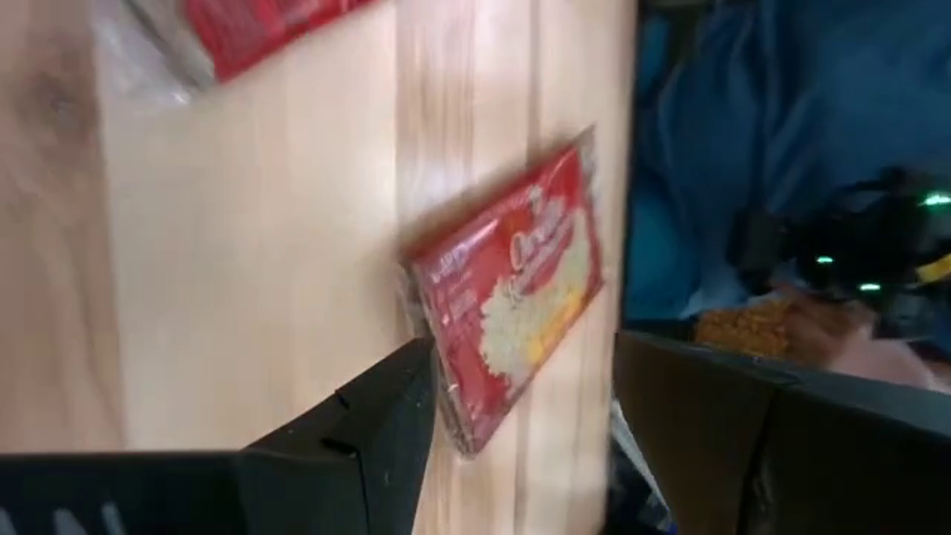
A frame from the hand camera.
fingertips to the popcorn bag at pixel x=507, y=281 under 20 cm? Yes or no?
Yes.
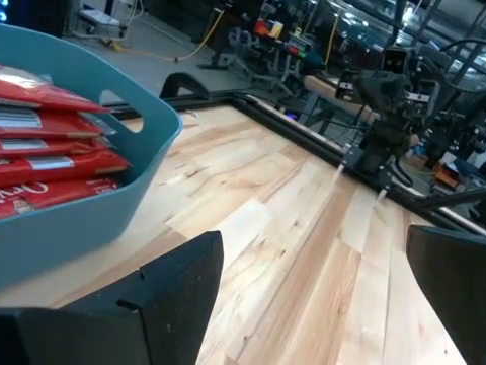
fingertips to the basket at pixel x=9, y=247 under 33 cm? Yes or no?
Yes.
